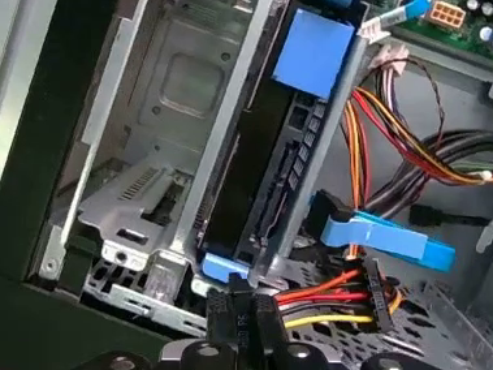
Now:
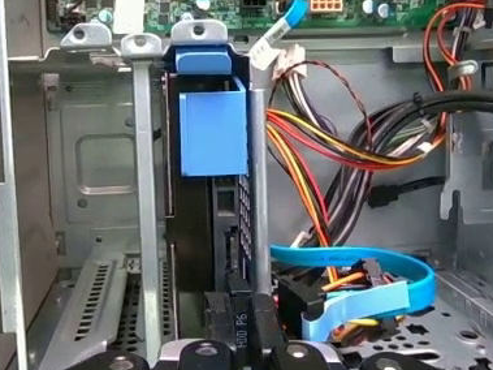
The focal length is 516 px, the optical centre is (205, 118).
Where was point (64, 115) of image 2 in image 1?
[171, 27]
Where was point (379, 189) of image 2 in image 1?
[423, 209]
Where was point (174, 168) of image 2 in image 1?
[267, 70]
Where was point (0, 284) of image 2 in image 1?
[94, 101]
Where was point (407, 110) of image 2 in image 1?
[485, 138]
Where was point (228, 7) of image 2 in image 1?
out of view
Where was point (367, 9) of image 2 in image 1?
[483, 36]
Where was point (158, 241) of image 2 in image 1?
[228, 127]
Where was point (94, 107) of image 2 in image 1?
[200, 31]
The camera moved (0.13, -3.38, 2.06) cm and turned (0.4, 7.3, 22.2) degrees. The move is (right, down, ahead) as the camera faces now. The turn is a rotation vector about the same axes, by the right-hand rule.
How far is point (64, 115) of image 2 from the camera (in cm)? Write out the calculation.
Same point in image 1: (171, 27)
Lens distortion: small
Corrected for the turn = (171, 27) rotated by (-0.4, -7.3, -22.2) degrees = (74, 62)
Shift in y = 62 - 115 = -53 px
Pixels from centre = 62 - 118 = -56 px
Depth = (focal length * move down - pixels from centre * move ahead) / shift = (516 * (-3.38) - (-56) * 2.06) / (-53) = (-1744.08 - (-115.36)) / (-53) = -1628.72 / (-53) = 30.7 cm
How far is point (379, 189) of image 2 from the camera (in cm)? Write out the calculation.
Same point in image 1: (423, 209)
Lens distortion: small
Corrected for the turn = (423, 209) rotated by (-0.4, -7.3, -22.2) degrees = (368, 135)
Shift in y = 135 - 189 = -54 px
Pixels from centre = 135 - 118 = 17 px
Depth = (focal length * move down - pixels from centre * move ahead) / shift = (516 * (-3.38) - 17 * 2.06) / (-54) = (-1744.08 - 35.02) / (-54) = -1779.1 / (-54) = 32.9 cm
